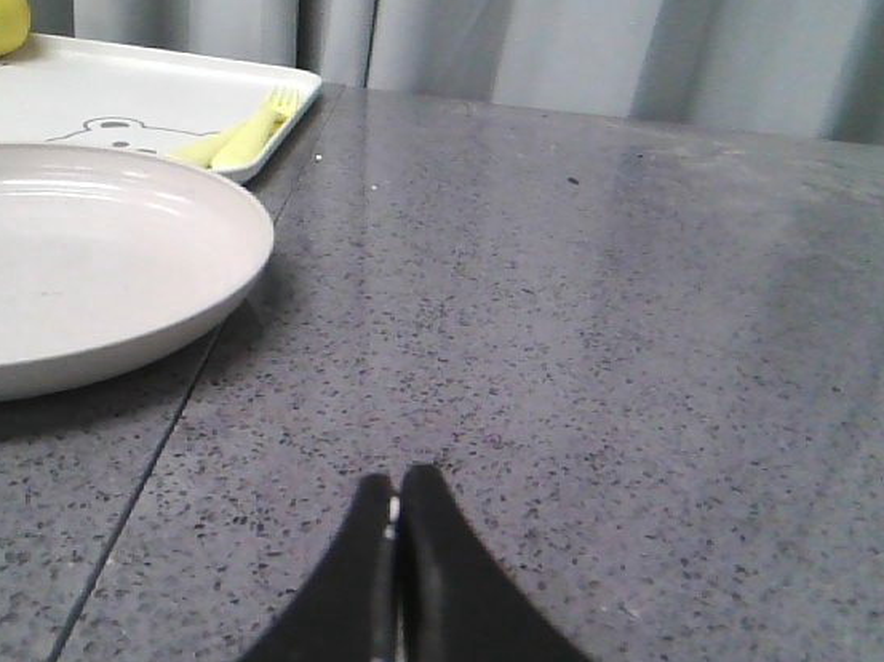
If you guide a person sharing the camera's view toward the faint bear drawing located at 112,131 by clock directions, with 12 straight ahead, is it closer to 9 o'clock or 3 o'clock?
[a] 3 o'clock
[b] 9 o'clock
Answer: [b]
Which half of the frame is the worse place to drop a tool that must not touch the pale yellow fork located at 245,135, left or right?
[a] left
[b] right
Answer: [a]
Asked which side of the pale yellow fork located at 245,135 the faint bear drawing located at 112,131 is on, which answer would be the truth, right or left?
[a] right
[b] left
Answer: [b]
